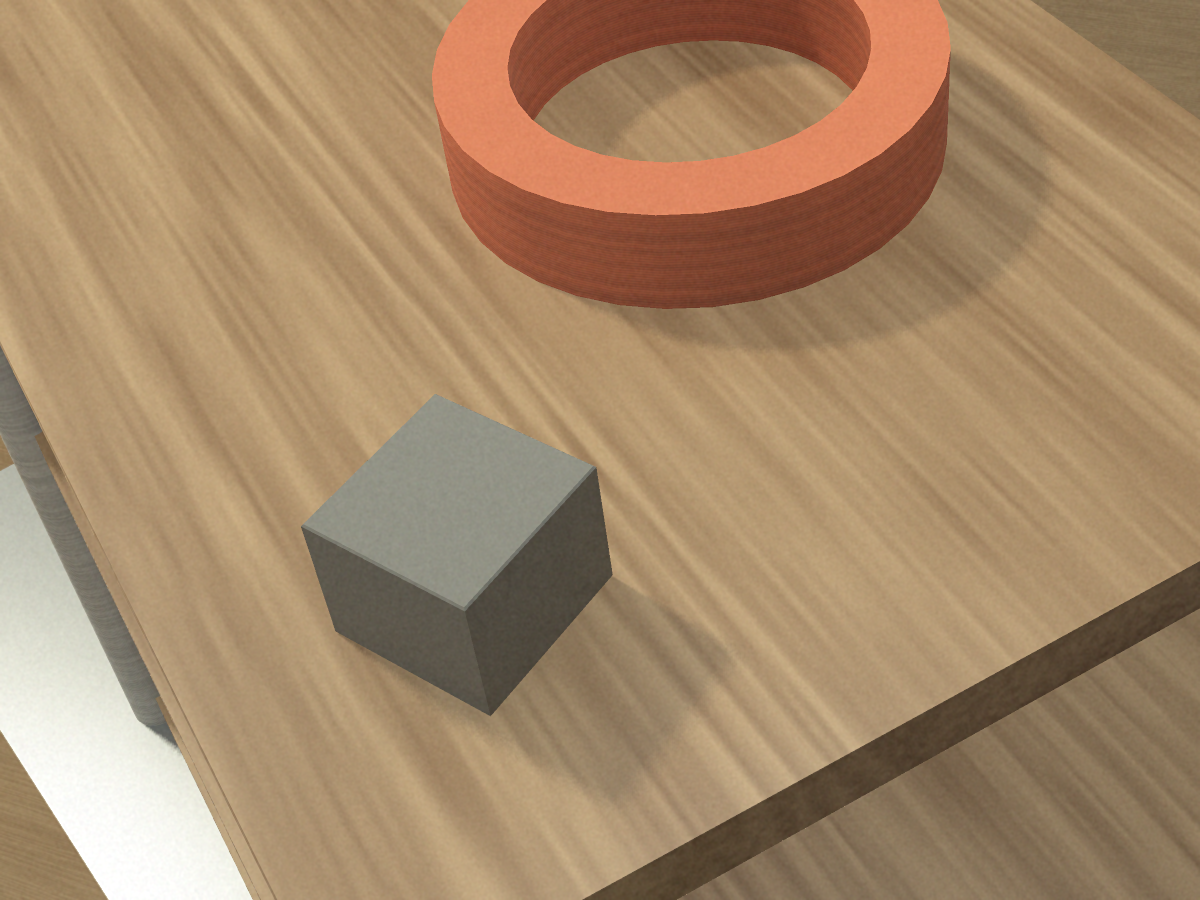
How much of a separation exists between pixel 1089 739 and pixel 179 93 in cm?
26.5

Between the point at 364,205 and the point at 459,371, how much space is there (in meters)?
0.059

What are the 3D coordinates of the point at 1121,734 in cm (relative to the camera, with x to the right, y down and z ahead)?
(12.5, 6.8, 44.9)

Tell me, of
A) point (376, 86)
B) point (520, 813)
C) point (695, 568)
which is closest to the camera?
point (520, 813)

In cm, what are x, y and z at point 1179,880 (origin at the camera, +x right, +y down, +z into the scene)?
(13.0, 9.7, 42.1)

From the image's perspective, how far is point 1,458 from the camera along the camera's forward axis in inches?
82.33

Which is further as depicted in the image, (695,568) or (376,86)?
(376,86)

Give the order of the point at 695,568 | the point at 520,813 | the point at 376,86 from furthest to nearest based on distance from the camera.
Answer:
the point at 376,86
the point at 695,568
the point at 520,813

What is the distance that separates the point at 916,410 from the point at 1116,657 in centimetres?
14.9

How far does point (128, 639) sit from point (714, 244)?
0.342 meters

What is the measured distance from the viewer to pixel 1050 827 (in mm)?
434

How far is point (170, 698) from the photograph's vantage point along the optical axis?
0.486m

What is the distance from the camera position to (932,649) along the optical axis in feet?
1.013

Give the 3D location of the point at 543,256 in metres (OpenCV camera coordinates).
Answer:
(-0.011, -0.039, 0.375)

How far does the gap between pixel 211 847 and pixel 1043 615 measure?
0.391 meters

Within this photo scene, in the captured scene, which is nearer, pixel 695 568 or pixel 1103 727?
pixel 695 568

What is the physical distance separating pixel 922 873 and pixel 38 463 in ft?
0.968

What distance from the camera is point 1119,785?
0.440 metres

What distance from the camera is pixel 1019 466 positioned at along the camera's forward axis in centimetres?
33.4

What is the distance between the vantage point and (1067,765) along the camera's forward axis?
44.5cm

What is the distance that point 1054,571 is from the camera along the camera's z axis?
0.317 meters

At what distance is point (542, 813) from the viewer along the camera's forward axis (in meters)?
0.295

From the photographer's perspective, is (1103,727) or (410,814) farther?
(1103,727)
